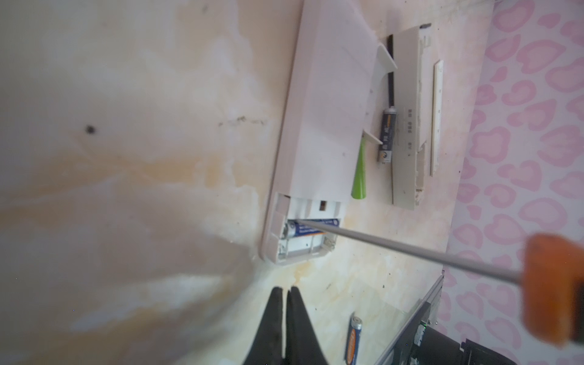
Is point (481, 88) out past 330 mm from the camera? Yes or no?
yes
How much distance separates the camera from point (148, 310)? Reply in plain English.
The distance from the camera to point (148, 310) is 72 mm.
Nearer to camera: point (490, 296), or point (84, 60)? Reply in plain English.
Measured from the camera, the closer of point (490, 296) and point (84, 60) is point (84, 60).
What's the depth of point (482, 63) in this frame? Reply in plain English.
In camera coordinates, point (482, 63) has a depth of 568 mm.
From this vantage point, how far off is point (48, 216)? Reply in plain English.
The distance between the lens and point (48, 216) is 52 mm.
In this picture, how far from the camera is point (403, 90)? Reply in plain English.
The distance from the camera to point (403, 90) is 167 mm.
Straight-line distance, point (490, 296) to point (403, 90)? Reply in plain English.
The segment joining point (490, 296) and point (403, 90) has a length of 683 mm.
